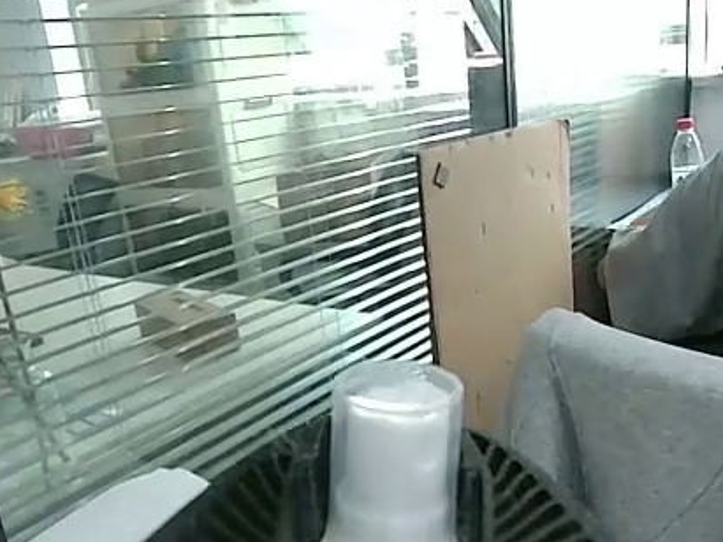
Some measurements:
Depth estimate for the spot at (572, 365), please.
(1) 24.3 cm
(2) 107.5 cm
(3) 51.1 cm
(3)
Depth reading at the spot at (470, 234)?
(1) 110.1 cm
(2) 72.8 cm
(1)
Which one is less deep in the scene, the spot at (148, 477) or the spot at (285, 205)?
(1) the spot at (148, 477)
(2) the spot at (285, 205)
(1)
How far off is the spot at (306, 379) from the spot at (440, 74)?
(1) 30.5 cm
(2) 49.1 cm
(2)
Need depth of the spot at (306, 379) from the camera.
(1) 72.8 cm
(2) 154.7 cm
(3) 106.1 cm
(3)
